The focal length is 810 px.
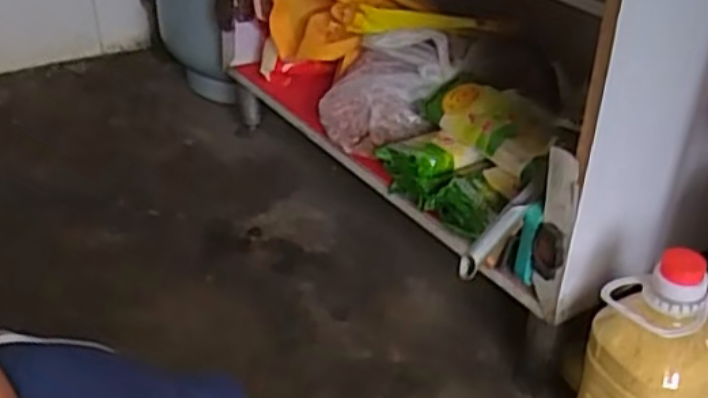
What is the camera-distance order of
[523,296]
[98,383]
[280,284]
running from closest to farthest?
[98,383] < [523,296] < [280,284]

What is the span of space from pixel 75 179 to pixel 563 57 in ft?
2.459

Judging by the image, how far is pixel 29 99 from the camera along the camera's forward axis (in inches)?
58.72

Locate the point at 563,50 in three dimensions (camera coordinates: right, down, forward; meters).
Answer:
(0.268, -0.190, 1.026)

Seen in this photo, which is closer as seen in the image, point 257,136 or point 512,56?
point 512,56

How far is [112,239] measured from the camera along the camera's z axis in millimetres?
1173

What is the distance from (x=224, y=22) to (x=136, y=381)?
100.5cm

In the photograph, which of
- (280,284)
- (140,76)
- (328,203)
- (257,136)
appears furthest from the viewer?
(140,76)

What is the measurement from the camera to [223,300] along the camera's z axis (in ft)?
3.379

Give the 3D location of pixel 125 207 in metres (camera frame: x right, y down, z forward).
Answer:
(-0.328, 0.012, 1.209)

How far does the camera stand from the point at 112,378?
0.352m

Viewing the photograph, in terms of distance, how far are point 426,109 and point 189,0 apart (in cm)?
57.1

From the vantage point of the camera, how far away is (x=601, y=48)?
67.0cm

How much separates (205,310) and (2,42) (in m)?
0.843

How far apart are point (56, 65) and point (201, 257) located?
69.0 cm

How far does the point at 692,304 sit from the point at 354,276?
19.12 inches

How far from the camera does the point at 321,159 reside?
1.260 m

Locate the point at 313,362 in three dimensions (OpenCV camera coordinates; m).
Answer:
(-0.046, 0.187, 0.937)

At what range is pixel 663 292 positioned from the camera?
0.674 m

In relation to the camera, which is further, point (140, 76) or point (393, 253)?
point (140, 76)

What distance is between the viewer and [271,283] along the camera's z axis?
105.0 cm

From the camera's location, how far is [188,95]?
1498mm
